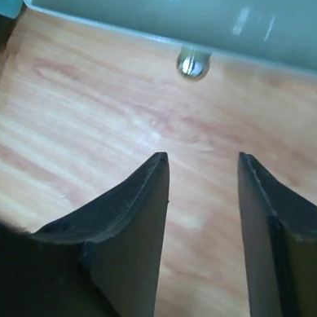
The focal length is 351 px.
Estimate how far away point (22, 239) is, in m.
0.04
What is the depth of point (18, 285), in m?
0.04
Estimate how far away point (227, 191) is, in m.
0.29
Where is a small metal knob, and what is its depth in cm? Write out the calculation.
Location: (191, 64)
Edges: (177, 61), (207, 68)
Span in pixels = √((207 - 177)² + (68 - 61)²) = 31 px
Real span ≈ 2.1 cm
Depth = focal length × real span / span in pixels = 351 × 2.1 / 31 = 23.8 cm
